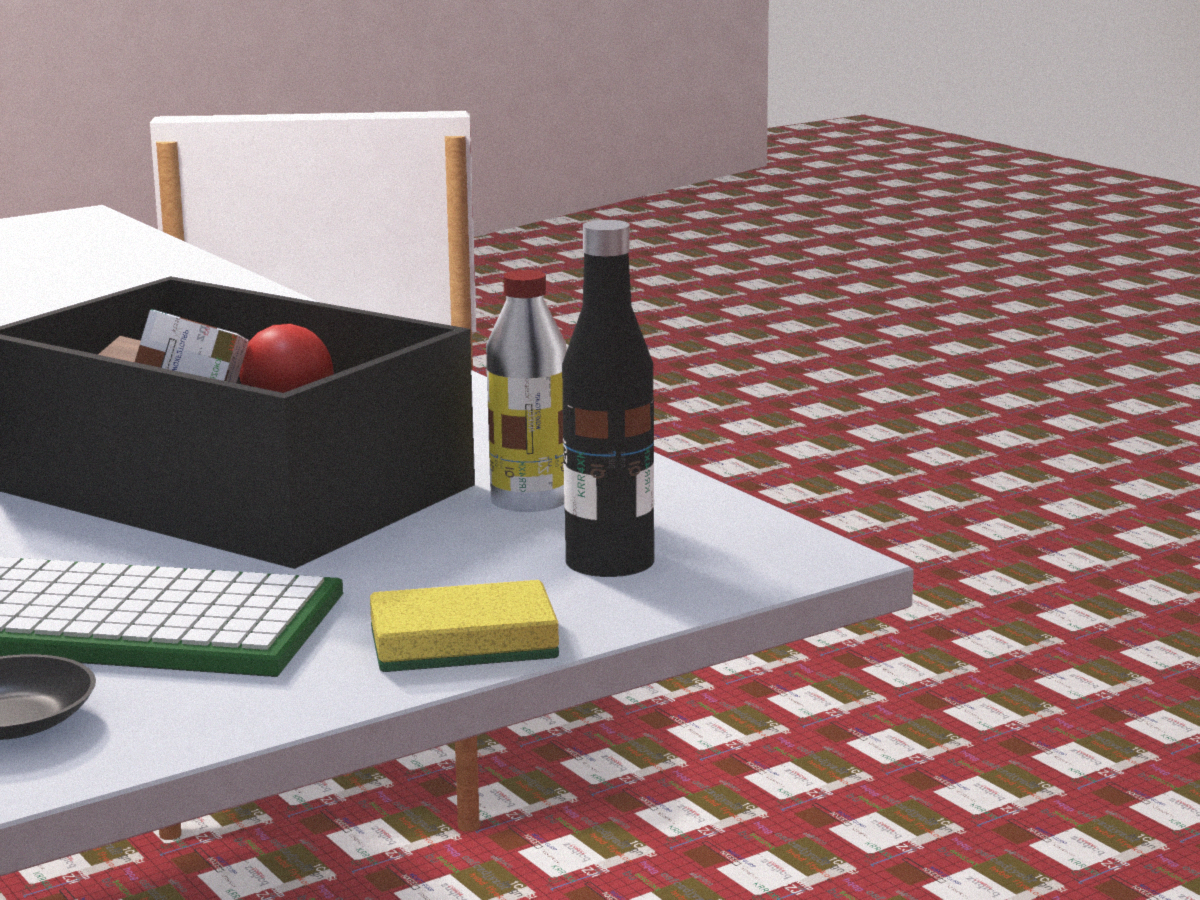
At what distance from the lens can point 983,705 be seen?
3.188m

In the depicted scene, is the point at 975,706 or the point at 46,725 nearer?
the point at 46,725

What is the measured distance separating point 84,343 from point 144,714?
0.495 m

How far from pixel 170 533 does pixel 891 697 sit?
1.829m

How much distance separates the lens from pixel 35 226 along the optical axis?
2.501 metres

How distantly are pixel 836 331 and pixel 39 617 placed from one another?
12.511ft

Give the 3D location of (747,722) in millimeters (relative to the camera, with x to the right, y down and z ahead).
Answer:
(207, 383, 3145)

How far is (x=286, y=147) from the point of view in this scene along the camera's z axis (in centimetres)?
296.0

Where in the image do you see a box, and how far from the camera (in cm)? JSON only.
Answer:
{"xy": [191, 347], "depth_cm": 158.3}

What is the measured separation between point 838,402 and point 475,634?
129.07 inches

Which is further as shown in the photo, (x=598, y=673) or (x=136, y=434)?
(x=136, y=434)

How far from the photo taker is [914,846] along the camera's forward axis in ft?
9.187

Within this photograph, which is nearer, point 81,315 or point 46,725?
point 46,725

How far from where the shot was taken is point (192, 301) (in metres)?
1.763

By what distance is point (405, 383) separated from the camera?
1568 millimetres

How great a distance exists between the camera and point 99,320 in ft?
5.623

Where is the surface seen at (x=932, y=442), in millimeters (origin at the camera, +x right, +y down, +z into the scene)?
(641, -14, 4313)

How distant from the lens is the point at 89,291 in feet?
7.286
